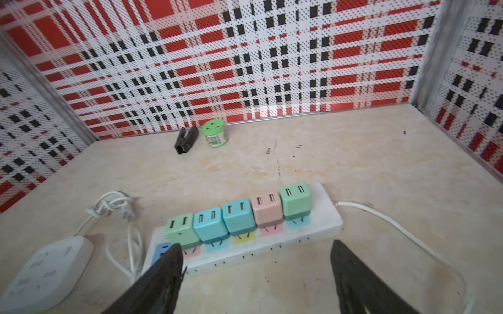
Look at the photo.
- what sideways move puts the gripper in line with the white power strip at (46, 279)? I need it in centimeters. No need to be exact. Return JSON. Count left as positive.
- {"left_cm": 32}
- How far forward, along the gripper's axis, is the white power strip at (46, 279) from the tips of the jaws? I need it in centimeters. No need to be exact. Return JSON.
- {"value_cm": 10}
